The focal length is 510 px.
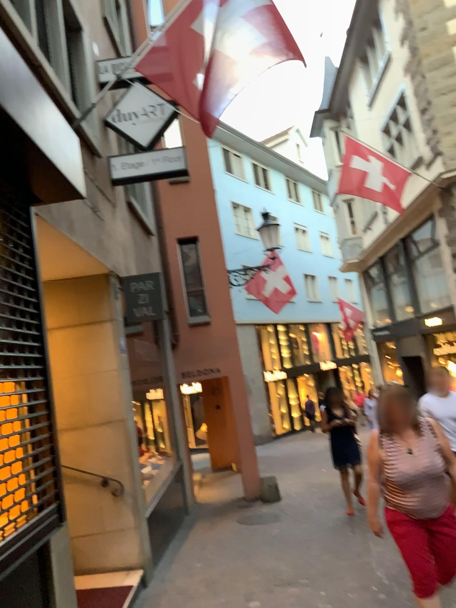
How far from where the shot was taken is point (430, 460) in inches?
117

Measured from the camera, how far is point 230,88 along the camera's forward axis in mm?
3762

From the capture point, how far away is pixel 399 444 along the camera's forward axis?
10.1 ft

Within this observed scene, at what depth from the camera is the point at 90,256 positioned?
448 centimetres

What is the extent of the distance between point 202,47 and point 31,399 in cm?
320

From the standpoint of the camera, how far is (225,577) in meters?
4.65

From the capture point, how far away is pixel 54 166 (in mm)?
2775

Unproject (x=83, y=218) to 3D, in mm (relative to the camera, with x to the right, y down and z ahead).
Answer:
(-1226, -673, 4340)

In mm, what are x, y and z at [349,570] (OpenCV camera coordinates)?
(1049, 2340, 4371)

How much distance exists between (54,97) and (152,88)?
5.37 ft

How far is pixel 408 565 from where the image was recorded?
3.01 meters

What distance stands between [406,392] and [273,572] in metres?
2.47

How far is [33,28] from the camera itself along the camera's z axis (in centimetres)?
369

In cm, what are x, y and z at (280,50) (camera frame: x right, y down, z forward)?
(41, -188, 387)

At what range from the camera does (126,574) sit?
168 inches

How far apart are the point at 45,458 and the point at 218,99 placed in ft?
9.00
